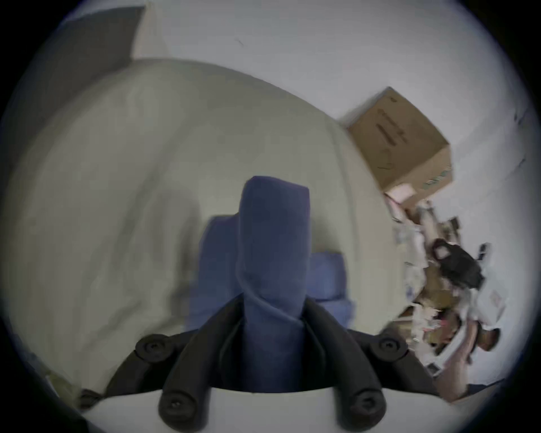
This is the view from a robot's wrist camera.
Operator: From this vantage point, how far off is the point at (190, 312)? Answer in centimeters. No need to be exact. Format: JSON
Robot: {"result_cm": 16}
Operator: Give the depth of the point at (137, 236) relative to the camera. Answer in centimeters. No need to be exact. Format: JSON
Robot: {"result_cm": 16}
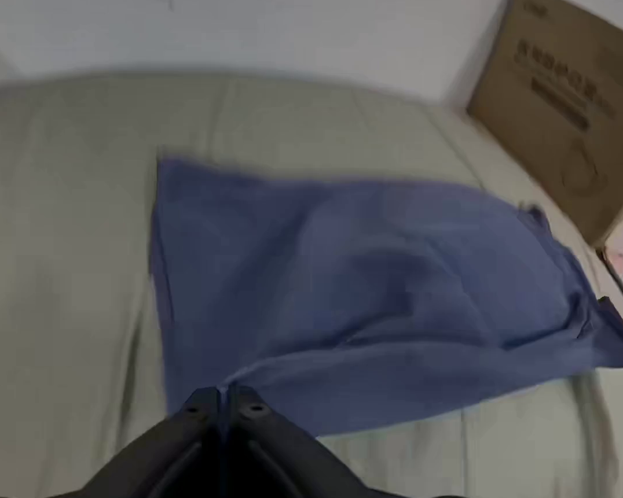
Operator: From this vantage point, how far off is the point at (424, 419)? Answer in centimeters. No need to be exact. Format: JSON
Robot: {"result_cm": 23}
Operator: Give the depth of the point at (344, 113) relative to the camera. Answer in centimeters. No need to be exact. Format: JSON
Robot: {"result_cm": 61}
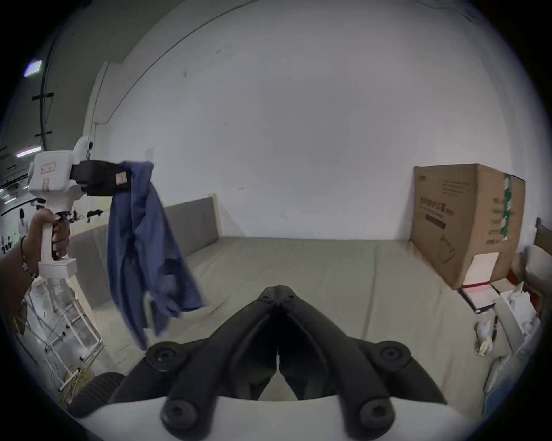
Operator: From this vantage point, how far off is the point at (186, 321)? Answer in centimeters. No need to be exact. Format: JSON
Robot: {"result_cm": 44}
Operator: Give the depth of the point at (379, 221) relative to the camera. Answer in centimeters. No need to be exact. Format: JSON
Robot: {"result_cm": 96}
